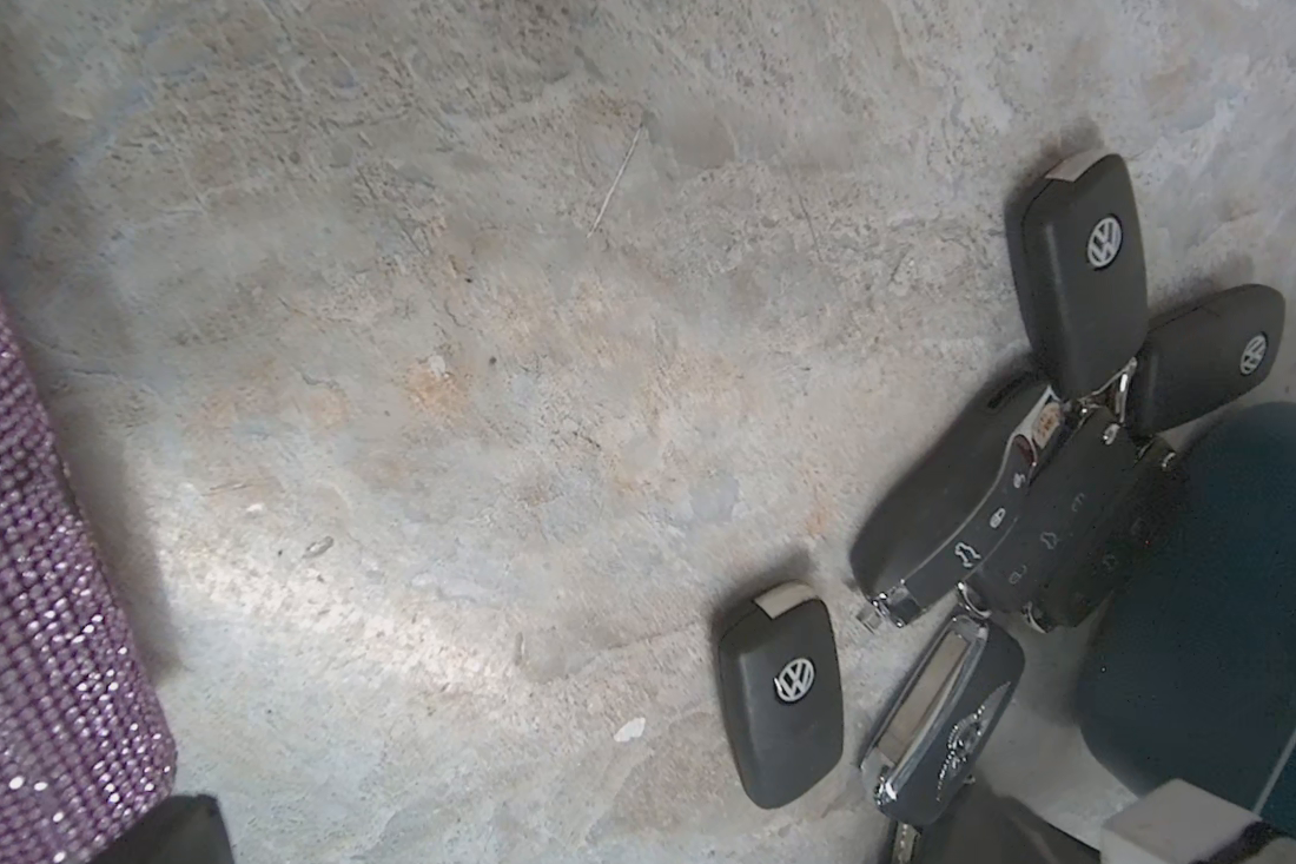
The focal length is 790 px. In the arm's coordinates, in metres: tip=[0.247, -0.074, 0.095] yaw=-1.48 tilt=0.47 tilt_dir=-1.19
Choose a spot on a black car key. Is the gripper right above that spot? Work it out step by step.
Black car key: at (1076, 236)
Going straight down, the gripper lands at: (420, 504)
Gap right in the image ≈ 0.167 m
Gap up in the image ≈ 0.043 m
Image right, in the arm's axes = (cos(yaw), sin(yaw)) = (cos(-1.48), sin(-1.48)) = (0.091, -0.996)
Image up, in the arm's axes = (-sin(yaw), cos(yaw)) = (0.996, 0.091)
Move = gap right × image right + gap up × image up = 0.167 × (0.091, -0.996) + 0.043 × (0.996, 0.091) = (0.058, -0.162) m
Goal = tip + move = (0.247, -0.074) + (0.058, -0.162) = (0.305, -0.236) m
Length of the move = √(0.058² + (-0.162)²) = 0.172 m
Lined up (within 0.02 m)? 0.172 ≥ 0.02, so no
